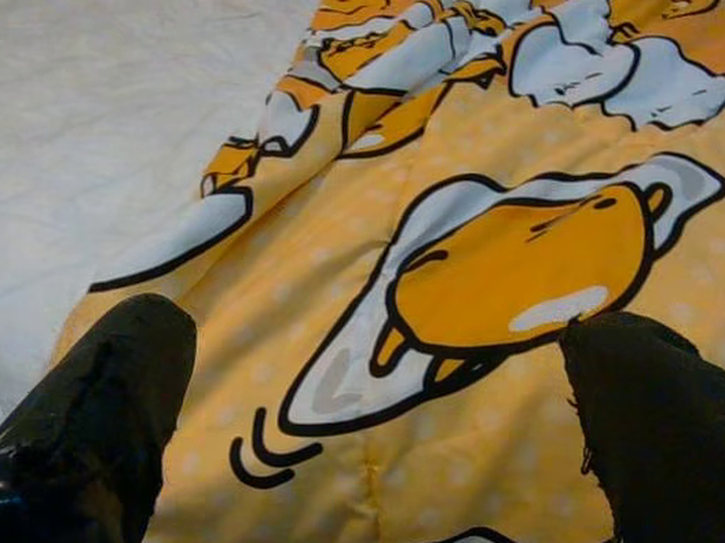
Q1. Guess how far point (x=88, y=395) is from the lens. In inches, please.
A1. 2.6 in

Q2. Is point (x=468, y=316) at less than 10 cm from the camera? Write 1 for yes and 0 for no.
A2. 0

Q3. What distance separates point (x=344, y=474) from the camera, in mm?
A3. 260 mm

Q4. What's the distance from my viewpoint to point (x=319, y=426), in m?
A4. 0.264 m

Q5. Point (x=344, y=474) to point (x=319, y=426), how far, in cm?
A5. 2.5 cm

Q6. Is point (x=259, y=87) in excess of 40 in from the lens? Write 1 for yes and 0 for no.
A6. 0

